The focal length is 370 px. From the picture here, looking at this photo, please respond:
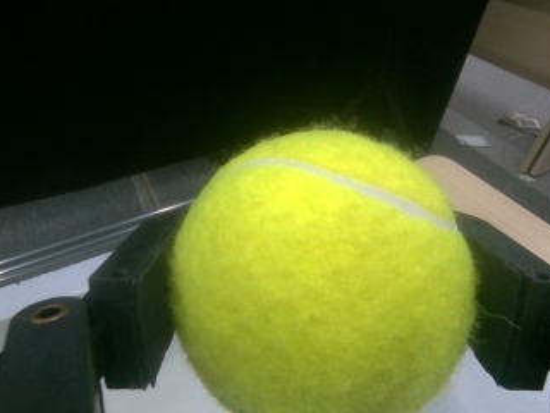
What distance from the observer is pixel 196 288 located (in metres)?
0.069

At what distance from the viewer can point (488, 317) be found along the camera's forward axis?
0.077 meters

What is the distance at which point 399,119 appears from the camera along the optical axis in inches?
54.24

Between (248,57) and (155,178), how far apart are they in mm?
547

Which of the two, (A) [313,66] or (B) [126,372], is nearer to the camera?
(B) [126,372]

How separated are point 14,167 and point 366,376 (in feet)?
4.140

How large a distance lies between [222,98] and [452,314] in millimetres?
1201

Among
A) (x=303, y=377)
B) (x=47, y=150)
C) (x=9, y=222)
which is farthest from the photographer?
(x=9, y=222)

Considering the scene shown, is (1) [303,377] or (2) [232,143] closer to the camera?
(1) [303,377]

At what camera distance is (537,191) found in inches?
56.45

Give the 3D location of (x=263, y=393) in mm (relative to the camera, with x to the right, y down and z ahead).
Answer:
(-2, 34, 68)

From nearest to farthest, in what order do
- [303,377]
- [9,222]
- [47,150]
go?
1. [303,377]
2. [47,150]
3. [9,222]

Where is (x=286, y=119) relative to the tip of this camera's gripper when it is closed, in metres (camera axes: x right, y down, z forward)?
(0.032, -0.322, 1.247)

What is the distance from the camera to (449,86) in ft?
4.013

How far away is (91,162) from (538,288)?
1.253 meters

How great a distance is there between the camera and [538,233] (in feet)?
1.248

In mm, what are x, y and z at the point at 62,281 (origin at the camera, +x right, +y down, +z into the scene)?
(-164, 58, 288)

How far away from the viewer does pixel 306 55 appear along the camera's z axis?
3.975ft

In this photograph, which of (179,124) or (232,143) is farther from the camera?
(232,143)

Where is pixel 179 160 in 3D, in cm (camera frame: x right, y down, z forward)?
(-32.8, -15.7, 129.2)

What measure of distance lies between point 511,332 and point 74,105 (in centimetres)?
115.3

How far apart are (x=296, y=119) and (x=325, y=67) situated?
0.687 ft

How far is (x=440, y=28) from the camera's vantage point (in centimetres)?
113.8

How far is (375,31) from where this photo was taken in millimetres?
1234

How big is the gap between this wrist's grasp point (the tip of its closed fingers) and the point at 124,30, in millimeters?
1026

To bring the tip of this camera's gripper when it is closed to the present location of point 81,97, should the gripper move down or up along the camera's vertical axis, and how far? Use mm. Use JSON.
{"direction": "up", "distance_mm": 302}

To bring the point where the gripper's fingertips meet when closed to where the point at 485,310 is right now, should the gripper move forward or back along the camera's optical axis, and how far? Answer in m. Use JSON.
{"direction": "back", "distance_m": 0.034}
